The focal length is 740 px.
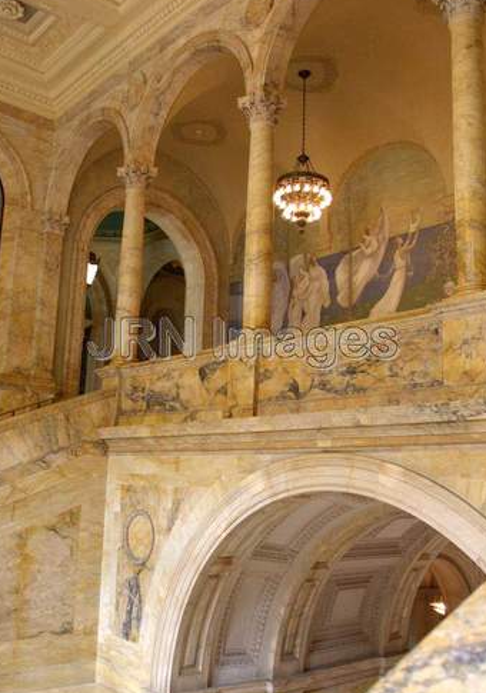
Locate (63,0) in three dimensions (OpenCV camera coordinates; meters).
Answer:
(-2.50, -4.83, 10.29)

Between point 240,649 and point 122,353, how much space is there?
12.4ft

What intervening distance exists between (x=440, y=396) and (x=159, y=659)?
4.26 m

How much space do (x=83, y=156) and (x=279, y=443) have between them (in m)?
7.56

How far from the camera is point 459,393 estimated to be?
537cm

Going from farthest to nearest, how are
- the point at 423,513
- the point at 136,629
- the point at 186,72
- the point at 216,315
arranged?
the point at 216,315
the point at 186,72
the point at 136,629
the point at 423,513

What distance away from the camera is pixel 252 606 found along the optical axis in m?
8.45

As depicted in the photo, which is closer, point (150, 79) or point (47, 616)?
point (47, 616)

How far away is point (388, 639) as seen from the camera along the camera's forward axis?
9.87m

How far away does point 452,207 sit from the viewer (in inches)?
433

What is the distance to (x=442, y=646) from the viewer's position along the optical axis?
1.48 meters

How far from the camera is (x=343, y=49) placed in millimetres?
11021

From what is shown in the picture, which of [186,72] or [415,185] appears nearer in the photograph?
[186,72]

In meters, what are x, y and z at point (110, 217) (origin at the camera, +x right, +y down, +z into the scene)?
(-3.13, -3.04, 17.49)

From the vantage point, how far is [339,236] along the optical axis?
12719 mm

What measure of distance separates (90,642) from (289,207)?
20.3ft

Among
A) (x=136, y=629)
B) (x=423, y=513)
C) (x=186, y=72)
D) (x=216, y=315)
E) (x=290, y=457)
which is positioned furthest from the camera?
(x=216, y=315)

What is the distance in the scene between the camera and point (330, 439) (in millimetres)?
6128

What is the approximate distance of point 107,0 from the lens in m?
10.2

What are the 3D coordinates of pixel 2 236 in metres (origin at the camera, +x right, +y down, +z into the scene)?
(-3.96, -1.81, 12.15)

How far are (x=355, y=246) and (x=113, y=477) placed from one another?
5923 mm

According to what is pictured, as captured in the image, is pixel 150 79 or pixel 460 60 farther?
pixel 150 79

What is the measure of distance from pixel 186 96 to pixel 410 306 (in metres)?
4.61
